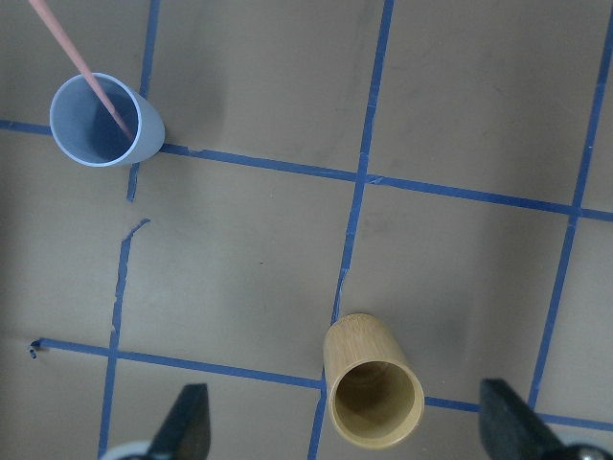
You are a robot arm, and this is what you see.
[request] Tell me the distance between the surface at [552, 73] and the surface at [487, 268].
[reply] ~0.217 metres
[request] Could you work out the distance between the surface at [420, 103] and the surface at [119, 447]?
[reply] Straight line: 0.518 metres.
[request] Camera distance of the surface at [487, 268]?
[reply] It's about 0.491 metres away.
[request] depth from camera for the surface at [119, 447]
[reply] Around 0.520 metres.
